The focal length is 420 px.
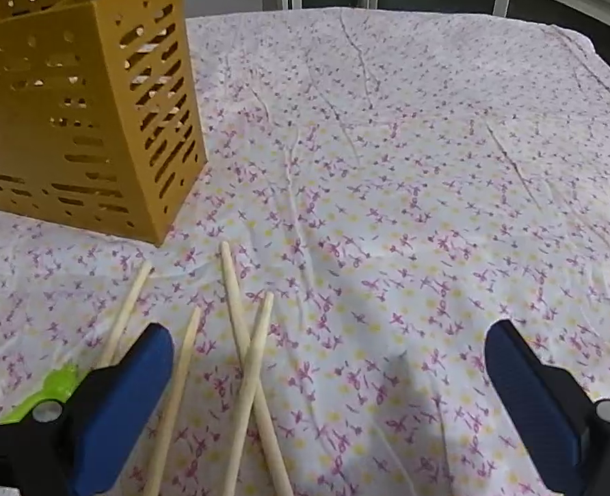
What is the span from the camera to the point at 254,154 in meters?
0.258

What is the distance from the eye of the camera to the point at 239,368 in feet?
0.567

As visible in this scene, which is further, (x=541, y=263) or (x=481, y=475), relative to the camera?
(x=541, y=263)

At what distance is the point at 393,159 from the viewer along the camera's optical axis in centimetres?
25.4

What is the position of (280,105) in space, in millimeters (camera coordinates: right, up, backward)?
(-19, 104, -295)

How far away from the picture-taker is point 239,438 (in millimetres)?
150

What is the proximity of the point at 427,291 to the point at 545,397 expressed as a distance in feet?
0.376

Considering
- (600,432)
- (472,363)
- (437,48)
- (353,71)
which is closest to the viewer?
(600,432)

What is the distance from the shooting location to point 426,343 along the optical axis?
175mm

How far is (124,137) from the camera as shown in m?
0.165

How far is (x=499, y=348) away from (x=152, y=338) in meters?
0.096

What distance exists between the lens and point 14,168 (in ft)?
0.645

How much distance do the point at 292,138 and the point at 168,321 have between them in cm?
14.4

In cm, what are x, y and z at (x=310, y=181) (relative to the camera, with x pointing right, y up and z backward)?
(0.3, 3.8, -24.1)

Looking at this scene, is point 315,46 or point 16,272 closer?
point 16,272

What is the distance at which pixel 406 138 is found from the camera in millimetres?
267

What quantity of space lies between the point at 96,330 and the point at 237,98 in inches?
7.96

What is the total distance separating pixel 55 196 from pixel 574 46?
526 millimetres

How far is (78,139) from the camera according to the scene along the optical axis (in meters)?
0.172

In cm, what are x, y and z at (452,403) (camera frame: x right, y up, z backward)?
(5.9, -6.5, -15.7)

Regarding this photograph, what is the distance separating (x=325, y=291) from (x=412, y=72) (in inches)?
8.83

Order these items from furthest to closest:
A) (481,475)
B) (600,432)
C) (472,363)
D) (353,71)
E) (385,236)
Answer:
1. (353,71)
2. (385,236)
3. (472,363)
4. (481,475)
5. (600,432)

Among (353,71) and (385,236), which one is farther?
(353,71)
